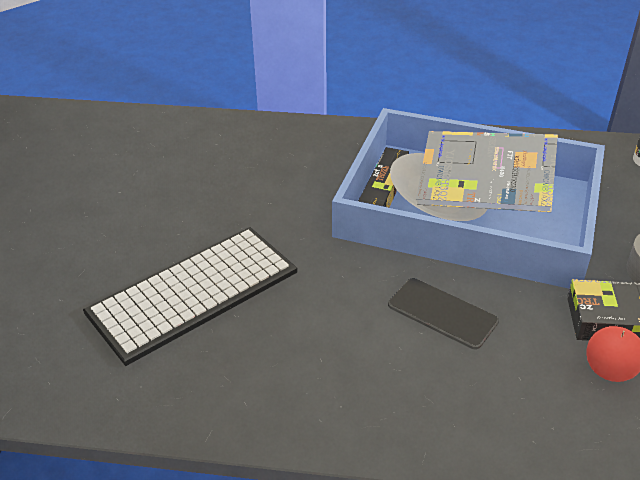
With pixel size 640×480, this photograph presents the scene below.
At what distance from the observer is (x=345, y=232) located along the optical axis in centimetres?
125.7

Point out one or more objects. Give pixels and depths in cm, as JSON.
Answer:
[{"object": "keyboard", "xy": [187, 294], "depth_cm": 115.0}]

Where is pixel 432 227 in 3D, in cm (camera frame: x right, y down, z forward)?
(17.4, -1.9, 119.0)

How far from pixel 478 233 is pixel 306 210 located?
1.024ft

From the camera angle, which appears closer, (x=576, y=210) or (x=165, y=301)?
(x=165, y=301)

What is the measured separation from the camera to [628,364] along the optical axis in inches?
39.19

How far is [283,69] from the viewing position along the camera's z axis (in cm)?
256.0

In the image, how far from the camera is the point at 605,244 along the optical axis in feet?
4.108

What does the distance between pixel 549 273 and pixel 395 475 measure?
0.422m

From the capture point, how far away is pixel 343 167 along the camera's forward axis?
4.671 feet

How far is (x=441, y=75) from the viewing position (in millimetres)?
3231

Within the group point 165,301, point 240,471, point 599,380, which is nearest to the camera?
point 240,471

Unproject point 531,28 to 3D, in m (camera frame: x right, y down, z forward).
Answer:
(0.981, -0.981, 3.558)

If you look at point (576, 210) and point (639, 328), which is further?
point (576, 210)

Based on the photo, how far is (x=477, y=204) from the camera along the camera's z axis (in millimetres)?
1232

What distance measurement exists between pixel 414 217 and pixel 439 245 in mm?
62

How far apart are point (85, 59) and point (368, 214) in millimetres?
2538

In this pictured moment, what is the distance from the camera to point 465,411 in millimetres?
1004
